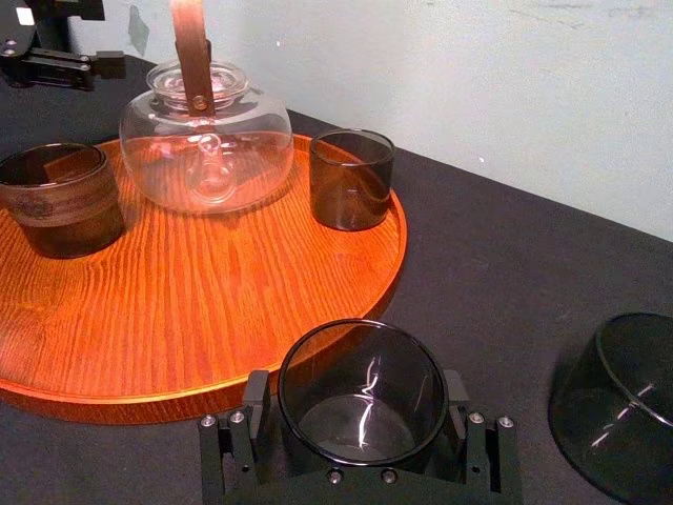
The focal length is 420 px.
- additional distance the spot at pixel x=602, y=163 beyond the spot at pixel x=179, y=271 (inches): 2.8
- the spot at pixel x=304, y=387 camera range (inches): 7.4
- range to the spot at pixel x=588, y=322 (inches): 10.4
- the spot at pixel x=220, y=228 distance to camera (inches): 12.9
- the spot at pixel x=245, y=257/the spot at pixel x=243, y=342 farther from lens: spot at pixel x=245, y=257
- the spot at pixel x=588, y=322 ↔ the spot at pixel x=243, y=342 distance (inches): 8.5
